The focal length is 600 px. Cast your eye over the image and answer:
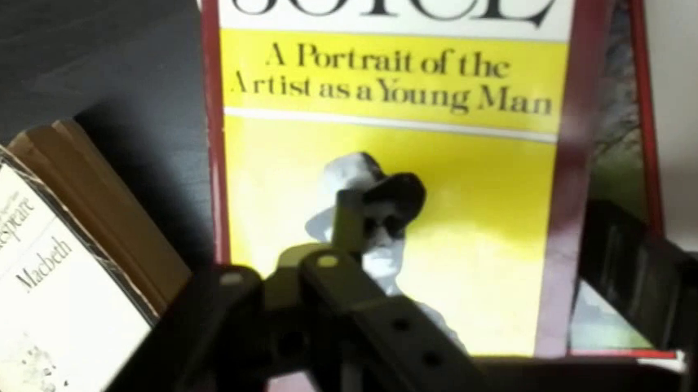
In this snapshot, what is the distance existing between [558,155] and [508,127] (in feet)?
0.045

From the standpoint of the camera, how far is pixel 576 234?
14.9cm

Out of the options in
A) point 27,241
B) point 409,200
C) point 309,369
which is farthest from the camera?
point 27,241

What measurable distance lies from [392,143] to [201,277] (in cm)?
6.1

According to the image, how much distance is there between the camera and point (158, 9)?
19.0cm

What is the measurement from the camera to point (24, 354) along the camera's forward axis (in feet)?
0.815

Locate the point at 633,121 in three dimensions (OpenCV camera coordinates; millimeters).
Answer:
(76, -20, 157)

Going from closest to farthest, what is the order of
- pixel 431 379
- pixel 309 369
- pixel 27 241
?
pixel 431 379, pixel 309 369, pixel 27 241

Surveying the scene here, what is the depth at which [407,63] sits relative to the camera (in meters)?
0.145

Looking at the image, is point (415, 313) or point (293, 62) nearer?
point (415, 313)

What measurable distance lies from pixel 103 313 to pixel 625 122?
186 millimetres

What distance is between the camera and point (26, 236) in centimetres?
22.3

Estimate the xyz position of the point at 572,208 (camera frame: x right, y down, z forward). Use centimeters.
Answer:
(5.5, 0.3, 14.7)

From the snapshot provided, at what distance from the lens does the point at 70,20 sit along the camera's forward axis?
0.662 feet

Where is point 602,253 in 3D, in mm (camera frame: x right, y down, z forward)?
(63, 14, 150)

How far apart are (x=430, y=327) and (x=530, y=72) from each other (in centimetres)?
7.1

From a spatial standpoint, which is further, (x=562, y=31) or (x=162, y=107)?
(x=162, y=107)

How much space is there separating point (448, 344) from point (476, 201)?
66mm

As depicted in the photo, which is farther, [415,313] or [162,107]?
[162,107]

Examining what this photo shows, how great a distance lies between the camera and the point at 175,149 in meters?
0.206

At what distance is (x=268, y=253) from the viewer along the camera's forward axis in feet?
0.573

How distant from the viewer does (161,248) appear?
0.724 ft

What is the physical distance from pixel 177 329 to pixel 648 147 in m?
0.128
